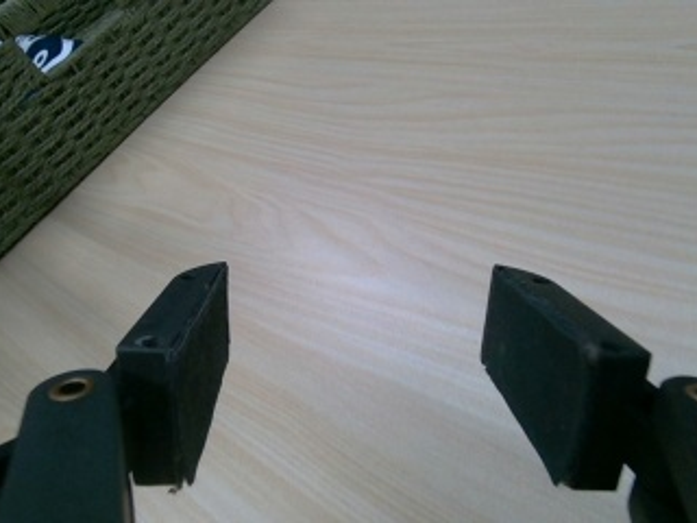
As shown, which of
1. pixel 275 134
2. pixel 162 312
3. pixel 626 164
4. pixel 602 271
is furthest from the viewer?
pixel 275 134

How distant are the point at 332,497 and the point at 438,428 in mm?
49

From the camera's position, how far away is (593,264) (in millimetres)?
211

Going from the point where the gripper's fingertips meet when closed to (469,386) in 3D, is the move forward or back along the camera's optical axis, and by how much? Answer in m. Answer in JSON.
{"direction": "forward", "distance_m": 0.080}

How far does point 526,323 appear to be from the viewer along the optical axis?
0.087 metres

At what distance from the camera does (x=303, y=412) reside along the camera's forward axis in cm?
20.4

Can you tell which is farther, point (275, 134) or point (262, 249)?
point (275, 134)

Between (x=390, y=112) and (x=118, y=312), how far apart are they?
0.210 metres

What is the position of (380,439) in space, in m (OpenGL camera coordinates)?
(0.012, -0.071, -0.190)

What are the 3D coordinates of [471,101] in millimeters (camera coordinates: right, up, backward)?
(74, 97, -294)

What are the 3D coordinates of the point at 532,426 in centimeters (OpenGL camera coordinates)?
(3.2, -2.9, -8.6)

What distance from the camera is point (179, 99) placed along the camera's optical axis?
0.401 metres

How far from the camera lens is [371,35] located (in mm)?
373

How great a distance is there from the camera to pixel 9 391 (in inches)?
10.07

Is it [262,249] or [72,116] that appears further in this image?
[72,116]

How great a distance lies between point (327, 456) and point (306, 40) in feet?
1.112

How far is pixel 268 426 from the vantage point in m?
0.205

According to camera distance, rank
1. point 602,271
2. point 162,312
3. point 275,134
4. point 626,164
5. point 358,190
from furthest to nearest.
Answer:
point 275,134 > point 358,190 > point 626,164 > point 602,271 > point 162,312

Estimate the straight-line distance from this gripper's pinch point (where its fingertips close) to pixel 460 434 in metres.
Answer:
0.101

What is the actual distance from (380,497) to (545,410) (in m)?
0.116

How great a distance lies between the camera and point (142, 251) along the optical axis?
0.971 ft

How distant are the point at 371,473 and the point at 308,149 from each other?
0.672 ft

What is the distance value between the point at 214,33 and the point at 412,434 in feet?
1.292

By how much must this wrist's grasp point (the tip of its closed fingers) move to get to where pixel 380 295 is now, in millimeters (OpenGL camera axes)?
(15, -10, -117)

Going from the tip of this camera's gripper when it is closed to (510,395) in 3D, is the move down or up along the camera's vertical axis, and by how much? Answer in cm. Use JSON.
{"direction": "down", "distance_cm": 1.9}

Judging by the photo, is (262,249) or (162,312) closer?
(162,312)

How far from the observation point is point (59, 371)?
25.5 centimetres
